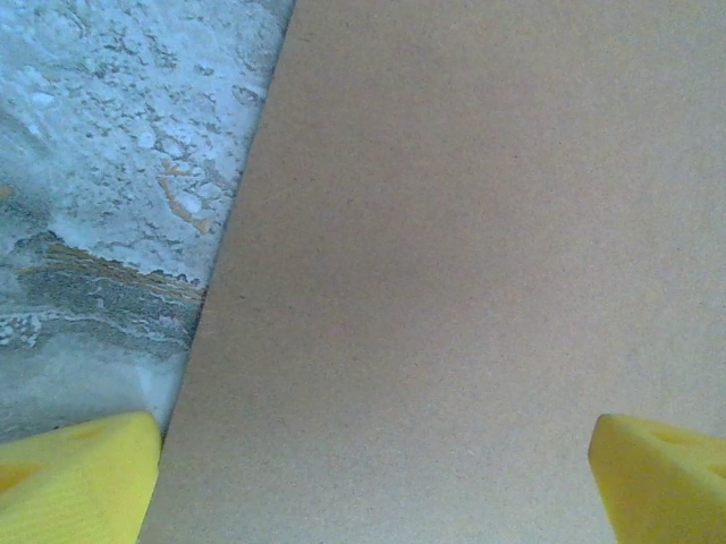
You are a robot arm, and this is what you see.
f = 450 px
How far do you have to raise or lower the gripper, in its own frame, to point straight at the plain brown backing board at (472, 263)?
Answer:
2.2 centimetres up.
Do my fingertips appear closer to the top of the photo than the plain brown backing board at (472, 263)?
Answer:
No.
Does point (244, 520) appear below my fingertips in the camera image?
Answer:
Yes.
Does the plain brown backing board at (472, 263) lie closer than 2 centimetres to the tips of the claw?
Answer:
No.
